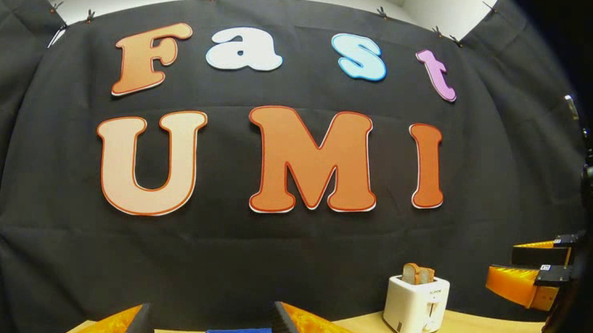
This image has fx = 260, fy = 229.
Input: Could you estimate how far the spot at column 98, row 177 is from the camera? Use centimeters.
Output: 51.7 cm.
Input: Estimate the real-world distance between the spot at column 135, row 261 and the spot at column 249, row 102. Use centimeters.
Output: 57.7 cm.
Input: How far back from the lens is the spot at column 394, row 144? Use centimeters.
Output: 81.2 cm.
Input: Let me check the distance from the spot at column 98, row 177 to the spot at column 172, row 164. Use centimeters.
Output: 21.1 cm.
